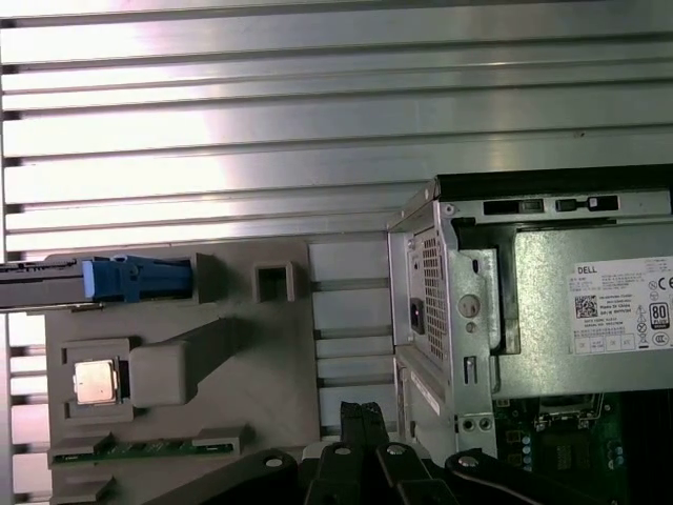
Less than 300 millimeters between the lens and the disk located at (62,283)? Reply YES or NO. YES
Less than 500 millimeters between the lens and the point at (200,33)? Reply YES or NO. YES
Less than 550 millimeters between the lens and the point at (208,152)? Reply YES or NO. YES
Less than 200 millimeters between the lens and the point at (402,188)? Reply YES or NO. NO
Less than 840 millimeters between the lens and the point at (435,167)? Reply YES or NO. YES
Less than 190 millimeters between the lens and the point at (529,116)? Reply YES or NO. NO
